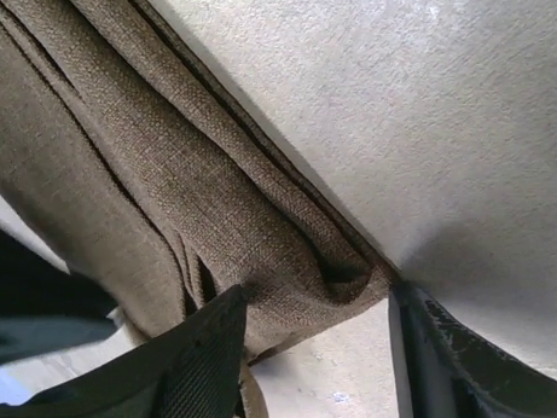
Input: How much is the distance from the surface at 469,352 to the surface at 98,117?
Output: 0.130 m
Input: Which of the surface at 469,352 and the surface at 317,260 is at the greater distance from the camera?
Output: The surface at 317,260
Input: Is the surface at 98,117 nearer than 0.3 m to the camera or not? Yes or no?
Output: Yes
